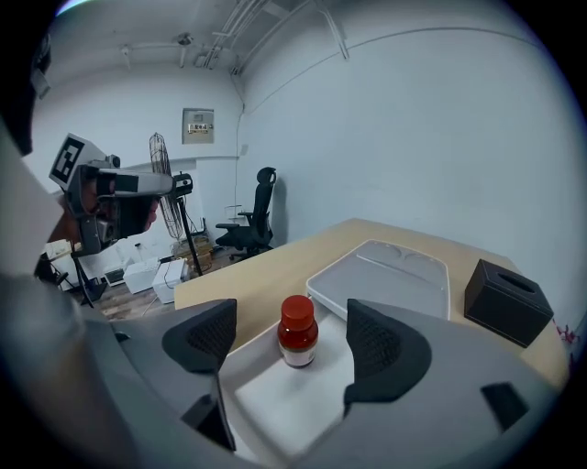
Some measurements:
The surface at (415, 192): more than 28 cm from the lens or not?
yes

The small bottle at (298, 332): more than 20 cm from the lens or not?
no

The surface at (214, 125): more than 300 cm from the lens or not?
no

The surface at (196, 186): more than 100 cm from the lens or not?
yes

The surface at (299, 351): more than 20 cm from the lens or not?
no

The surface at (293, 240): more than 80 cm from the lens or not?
yes

